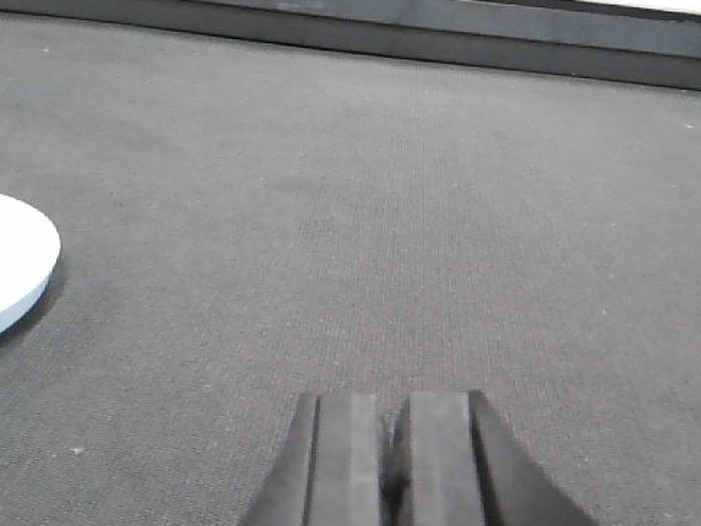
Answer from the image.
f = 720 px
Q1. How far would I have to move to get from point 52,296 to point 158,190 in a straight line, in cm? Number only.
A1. 14.9

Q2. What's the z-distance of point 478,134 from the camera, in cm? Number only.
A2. 71.4

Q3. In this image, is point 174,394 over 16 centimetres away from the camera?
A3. Yes

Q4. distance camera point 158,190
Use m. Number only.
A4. 0.524

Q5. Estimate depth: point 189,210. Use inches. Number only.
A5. 19.7

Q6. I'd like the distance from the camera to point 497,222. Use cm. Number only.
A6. 53.1

